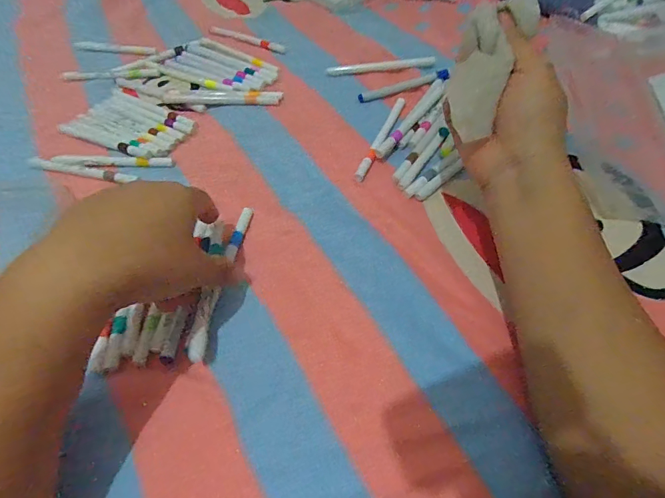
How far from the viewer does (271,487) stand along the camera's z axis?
0.23 m

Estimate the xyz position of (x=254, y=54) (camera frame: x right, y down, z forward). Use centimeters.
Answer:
(-9.8, -24.5, 49.2)

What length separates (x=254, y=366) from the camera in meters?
0.27

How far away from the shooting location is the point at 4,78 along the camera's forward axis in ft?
1.59

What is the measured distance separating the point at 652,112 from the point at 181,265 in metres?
0.47

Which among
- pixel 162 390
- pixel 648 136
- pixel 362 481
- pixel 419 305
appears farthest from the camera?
pixel 648 136

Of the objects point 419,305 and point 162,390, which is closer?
point 162,390

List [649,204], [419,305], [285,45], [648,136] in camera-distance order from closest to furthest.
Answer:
[419,305]
[649,204]
[648,136]
[285,45]

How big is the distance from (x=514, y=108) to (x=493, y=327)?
0.508 ft

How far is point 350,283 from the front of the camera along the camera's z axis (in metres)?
0.30

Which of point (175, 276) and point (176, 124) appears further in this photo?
point (176, 124)

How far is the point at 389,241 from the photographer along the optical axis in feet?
1.09

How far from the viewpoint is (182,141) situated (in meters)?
0.41

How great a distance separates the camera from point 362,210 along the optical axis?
1.156 ft

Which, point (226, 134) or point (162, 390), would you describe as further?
point (226, 134)

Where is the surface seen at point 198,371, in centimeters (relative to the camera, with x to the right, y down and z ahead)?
(-9.3, 8.5, 26.9)

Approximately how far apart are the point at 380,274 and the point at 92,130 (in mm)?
340

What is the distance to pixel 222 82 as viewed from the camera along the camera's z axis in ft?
1.50

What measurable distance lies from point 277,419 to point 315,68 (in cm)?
39.4

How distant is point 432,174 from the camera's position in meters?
0.36

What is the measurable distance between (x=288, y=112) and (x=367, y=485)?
0.36 meters

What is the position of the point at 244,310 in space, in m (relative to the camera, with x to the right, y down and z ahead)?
(-0.067, 0.047, 0.294)

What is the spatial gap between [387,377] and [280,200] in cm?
18.1
